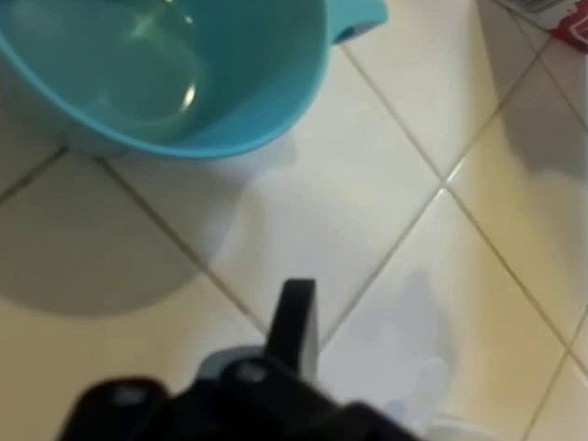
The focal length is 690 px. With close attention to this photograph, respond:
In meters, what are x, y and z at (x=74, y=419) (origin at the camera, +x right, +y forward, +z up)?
(-0.032, 0.106, -0.030)

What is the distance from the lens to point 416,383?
28.3cm

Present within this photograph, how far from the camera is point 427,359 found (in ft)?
0.95

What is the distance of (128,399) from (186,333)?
127mm

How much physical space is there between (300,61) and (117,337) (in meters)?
0.10

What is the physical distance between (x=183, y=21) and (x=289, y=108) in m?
0.07

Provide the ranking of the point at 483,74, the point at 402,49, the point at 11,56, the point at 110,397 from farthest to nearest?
the point at 483,74, the point at 402,49, the point at 11,56, the point at 110,397

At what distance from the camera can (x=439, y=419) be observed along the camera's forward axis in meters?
0.29

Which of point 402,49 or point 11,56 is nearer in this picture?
point 11,56

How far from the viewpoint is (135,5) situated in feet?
0.79

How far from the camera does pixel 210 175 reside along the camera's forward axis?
250 mm

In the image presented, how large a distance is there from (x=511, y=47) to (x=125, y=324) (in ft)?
0.81

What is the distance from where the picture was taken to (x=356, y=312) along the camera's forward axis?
10.76 inches

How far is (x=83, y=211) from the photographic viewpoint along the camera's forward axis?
8.83 inches

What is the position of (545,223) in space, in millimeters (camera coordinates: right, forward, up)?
(132, 347, -2)

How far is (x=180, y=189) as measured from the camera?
0.797 ft

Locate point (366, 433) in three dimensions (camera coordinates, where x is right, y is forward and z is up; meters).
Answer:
(0.010, 0.091, -0.029)

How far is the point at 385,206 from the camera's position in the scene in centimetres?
29.0

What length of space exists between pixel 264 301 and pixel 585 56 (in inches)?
10.35

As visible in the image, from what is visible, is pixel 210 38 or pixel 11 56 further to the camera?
pixel 210 38

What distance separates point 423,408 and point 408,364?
0.064 ft

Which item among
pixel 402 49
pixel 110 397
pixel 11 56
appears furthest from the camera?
pixel 402 49

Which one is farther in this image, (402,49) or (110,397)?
(402,49)
